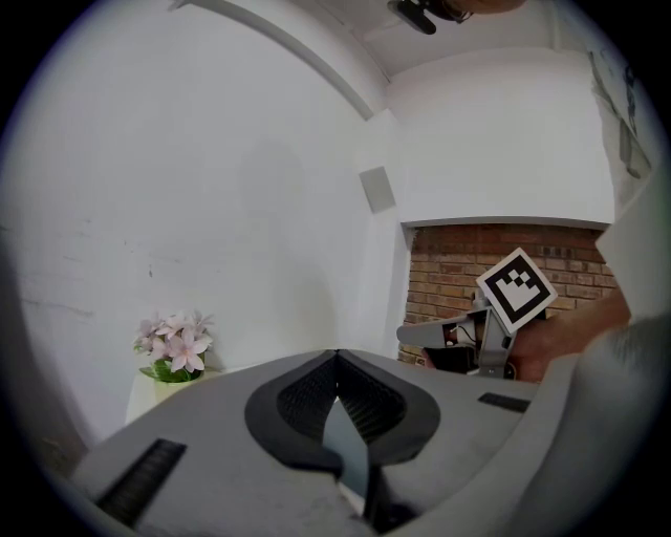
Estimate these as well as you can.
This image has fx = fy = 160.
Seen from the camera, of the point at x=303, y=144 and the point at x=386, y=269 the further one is the point at x=386, y=269.
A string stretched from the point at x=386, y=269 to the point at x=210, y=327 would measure 76.6 centimetres.
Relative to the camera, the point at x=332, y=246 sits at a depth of 67.5 centimetres.
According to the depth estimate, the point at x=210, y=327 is 34.8 centimetres from the camera.
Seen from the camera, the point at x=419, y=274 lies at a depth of 86.8 centimetres.
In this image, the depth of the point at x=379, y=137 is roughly 73.7 centimetres.
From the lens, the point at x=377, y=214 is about 87.0 centimetres away.
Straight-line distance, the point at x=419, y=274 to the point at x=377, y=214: 42.9 centimetres.
